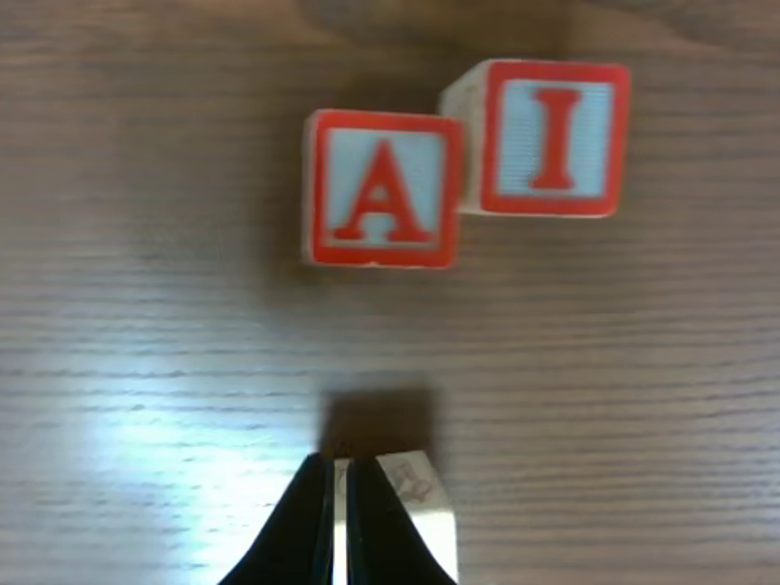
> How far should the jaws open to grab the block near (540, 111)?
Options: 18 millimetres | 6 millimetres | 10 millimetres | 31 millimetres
31 millimetres
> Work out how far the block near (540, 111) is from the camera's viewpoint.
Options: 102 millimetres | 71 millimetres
102 millimetres
